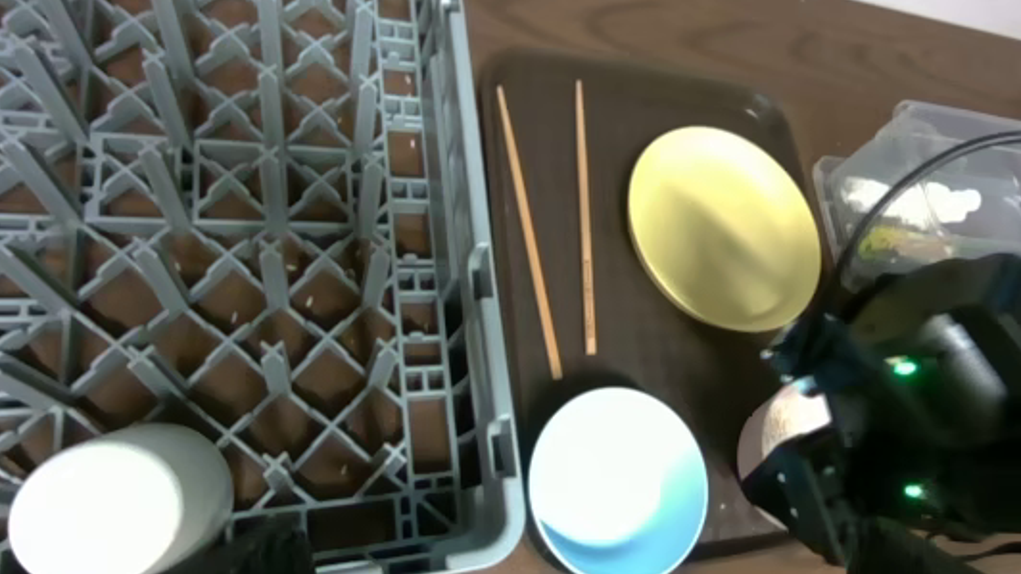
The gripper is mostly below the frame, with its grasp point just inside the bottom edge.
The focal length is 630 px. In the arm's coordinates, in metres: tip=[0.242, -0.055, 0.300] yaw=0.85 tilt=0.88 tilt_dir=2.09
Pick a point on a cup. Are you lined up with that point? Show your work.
Cup: at (617, 465)
Going straight down, the gripper lands at: (393, 559)
Gap right in the picture ≈ 0.150 m
Gap up in the picture ≈ 0.064 m
Picture right, in the arm's axes = (cos(yaw), sin(yaw)) = (cos(0.85), sin(0.85)) = (0.660, 0.751)
Picture up, in the arm's axes = (-sin(yaw), cos(yaw)) = (-0.751, 0.660)
Move = gap right × picture right + gap up × picture up = 0.150 × (0.660, 0.751) + 0.064 × (-0.751, 0.660) = (0.051, 0.155) m
Target = tip + move = (0.242, -0.055) + (0.051, 0.155) = (0.293, 0.100) m
Distance to move = √(0.051² + 0.155²) = 0.163 m
Lined up (within 0.02 m)? 0.163 ≥ 0.02, so no
